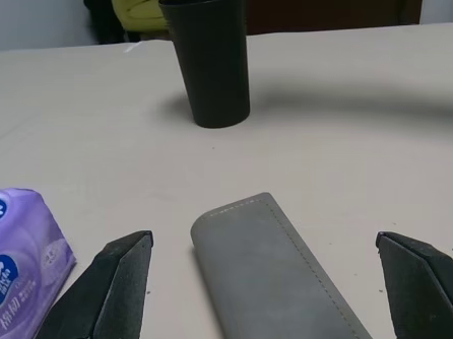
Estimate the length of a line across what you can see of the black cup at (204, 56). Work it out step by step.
Physical size ≈ 6.5 cm
Endpoints: (178, 58), (246, 55)
Size in the image = √((246 - 178)² + (58 - 55)²) = 68 px
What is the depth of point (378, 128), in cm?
36.7
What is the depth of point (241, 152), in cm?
36.5
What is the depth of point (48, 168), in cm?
39.3
